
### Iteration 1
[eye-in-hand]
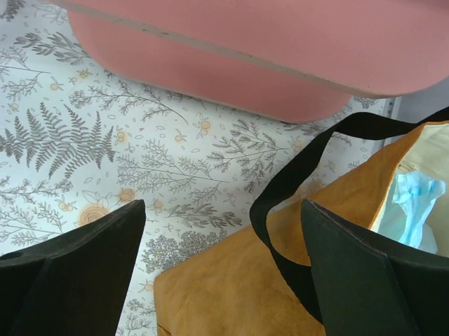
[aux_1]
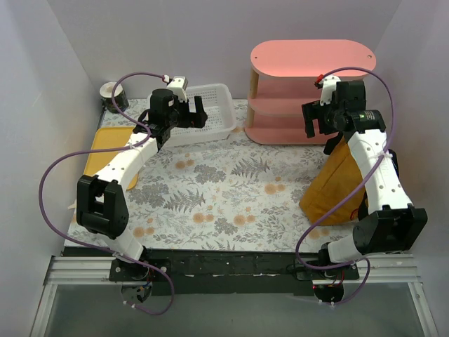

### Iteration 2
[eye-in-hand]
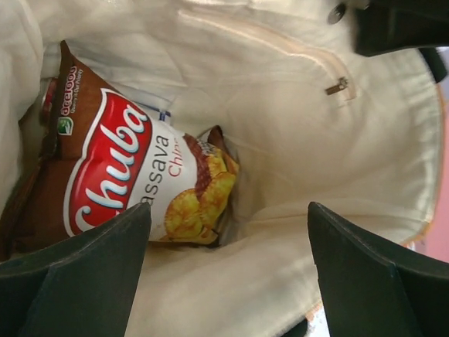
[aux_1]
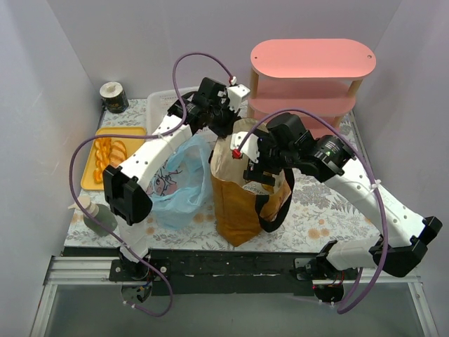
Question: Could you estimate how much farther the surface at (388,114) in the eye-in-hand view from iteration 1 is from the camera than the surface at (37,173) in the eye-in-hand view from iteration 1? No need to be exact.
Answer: 66 mm.

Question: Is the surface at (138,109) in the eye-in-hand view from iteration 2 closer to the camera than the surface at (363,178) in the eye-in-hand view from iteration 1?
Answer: No.

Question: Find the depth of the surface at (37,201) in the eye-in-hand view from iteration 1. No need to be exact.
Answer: 369 mm.

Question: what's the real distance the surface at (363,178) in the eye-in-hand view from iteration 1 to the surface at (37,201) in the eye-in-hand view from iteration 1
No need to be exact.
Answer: 394 mm.

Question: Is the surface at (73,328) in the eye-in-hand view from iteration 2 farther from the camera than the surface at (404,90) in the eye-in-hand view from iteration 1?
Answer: No.

